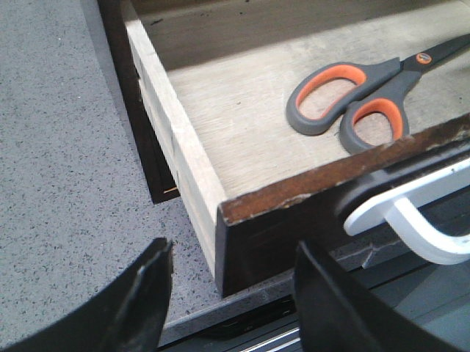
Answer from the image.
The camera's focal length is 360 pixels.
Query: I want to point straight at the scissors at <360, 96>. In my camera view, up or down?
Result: up
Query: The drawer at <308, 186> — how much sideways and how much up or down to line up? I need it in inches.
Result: 1.0 to the right, 0.8 up
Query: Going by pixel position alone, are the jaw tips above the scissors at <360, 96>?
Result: no
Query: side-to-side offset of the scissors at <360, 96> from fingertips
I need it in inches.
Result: 3.5 to the right
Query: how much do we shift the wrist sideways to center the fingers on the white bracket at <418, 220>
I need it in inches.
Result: 3.0 to the right
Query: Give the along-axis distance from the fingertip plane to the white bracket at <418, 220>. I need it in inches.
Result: 1.4
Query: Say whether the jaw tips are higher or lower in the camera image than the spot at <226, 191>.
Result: lower
